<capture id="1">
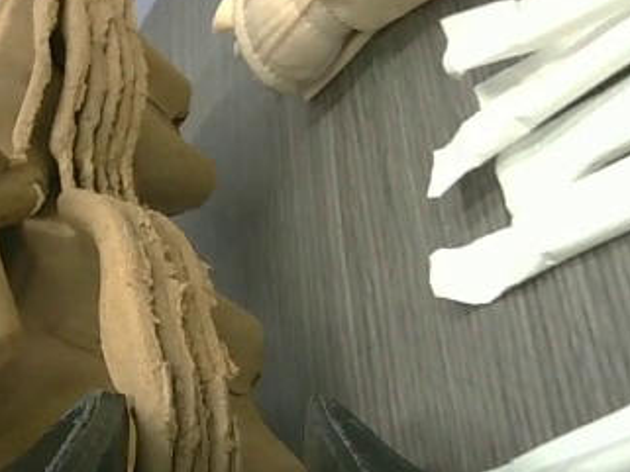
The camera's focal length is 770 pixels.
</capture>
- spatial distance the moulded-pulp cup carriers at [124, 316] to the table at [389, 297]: 2.8 inches
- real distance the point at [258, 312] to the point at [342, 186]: 2.0 inches
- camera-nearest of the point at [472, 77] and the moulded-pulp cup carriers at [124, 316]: The moulded-pulp cup carriers at [124, 316]
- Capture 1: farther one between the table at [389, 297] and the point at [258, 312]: The point at [258, 312]
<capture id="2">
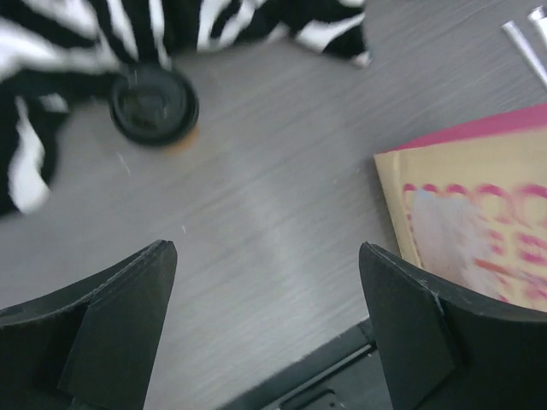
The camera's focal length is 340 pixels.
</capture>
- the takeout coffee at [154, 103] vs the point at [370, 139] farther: The point at [370, 139]
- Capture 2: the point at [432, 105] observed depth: 18.0 inches
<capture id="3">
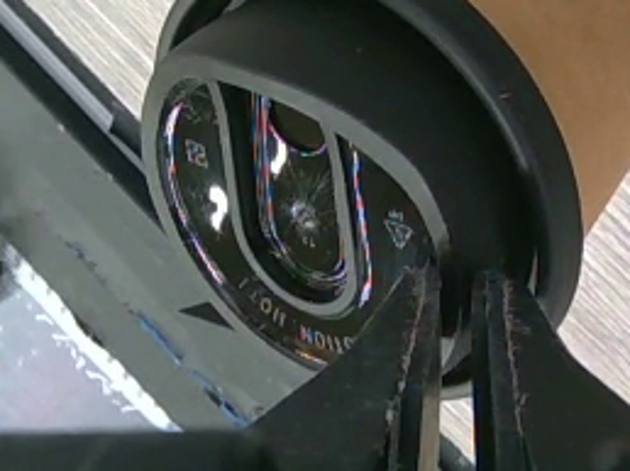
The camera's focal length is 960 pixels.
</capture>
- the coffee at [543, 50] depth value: 5.8 inches
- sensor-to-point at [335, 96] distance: 5.4 inches
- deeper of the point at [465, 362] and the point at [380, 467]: The point at [465, 362]
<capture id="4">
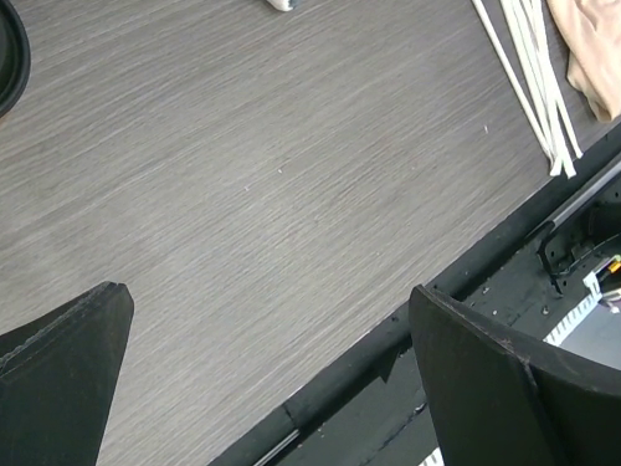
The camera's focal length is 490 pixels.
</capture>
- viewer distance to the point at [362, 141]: 18.1 inches
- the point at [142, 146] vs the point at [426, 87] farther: The point at [426, 87]
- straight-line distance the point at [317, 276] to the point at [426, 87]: 8.8 inches
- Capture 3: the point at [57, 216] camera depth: 17.6 inches
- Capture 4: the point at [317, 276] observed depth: 17.2 inches
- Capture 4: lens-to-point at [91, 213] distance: 13.6 inches
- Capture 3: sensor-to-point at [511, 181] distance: 5.6 inches
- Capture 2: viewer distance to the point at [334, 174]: 17.5 inches
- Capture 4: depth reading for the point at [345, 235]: 17.7 inches
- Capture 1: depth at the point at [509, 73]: 6.4 inches
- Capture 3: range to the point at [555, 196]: 5.6 inches
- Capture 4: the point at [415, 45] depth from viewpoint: 19.3 inches
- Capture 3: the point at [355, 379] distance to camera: 3.9 inches
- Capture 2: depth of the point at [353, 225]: 17.4 inches
